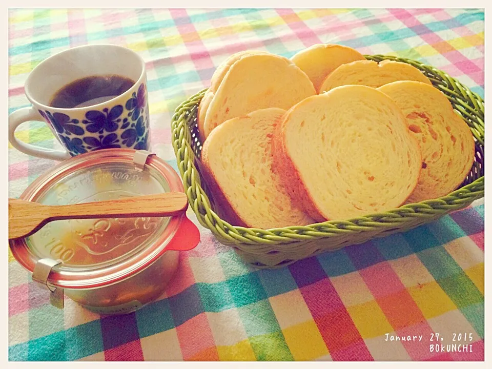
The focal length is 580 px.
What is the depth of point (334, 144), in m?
0.411
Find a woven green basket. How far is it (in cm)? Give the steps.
Pixel: (325, 231)
Edges: (194, 211), (481, 165)
Span in pixels = √((481 − 194)² + (211 − 165)²) = 291 px
True span ≈ 18.9 cm
Distance from the camera = focal length × true span / span in pixels = 580 × 18.9 / 291 = 37.7 cm
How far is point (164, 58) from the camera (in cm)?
59.7
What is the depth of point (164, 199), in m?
0.358
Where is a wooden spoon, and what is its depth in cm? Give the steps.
Pixel: (104, 209)
Edges: (8, 220), (187, 201)
Span in pixels = √((187 − 8)² + (220 − 201)²) = 180 px
True span ≈ 11.0 cm
Distance from the camera = focal length × true span / span in pixels = 580 × 11.0 / 180 = 35.4 cm
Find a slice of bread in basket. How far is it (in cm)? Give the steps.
Pixel: (347, 154)
Edges: (274, 141), (420, 166)
Span in pixels = √((420 − 274)² + (166 − 141)²) = 148 px
True span ≈ 10.4 cm
Distance from the camera = focal length × true span / span in pixels = 580 × 10.4 / 148 = 40.8 cm
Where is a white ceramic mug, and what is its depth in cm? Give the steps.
Pixel: (90, 119)
Edges: (8, 121), (146, 90)
Span in pixels = √((146 − 8)² + (121 − 90)²) = 141 px
True span ≈ 10.0 cm
Distance from the camera = focal length × true span / span in pixels = 580 × 10.0 / 141 = 41.1 cm
